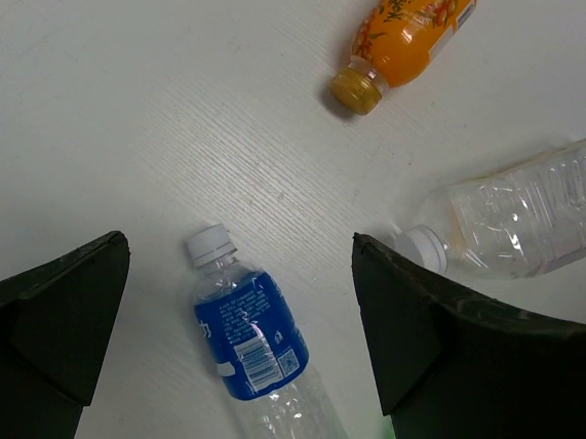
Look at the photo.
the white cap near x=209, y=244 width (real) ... 1.2 inches
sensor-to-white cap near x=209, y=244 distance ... 10.9 inches
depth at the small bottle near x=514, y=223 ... 11.3 inches
